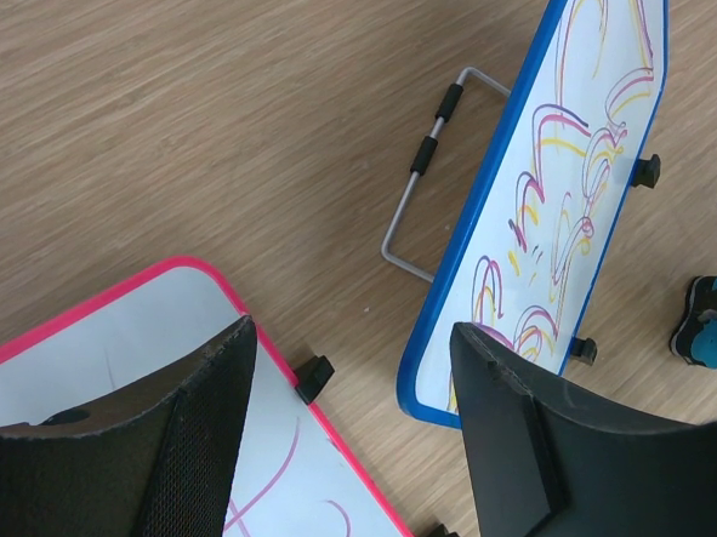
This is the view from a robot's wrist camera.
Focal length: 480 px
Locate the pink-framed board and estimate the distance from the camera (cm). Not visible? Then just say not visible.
(125, 344), 21.8 centimeters
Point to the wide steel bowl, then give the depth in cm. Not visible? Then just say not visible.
not visible
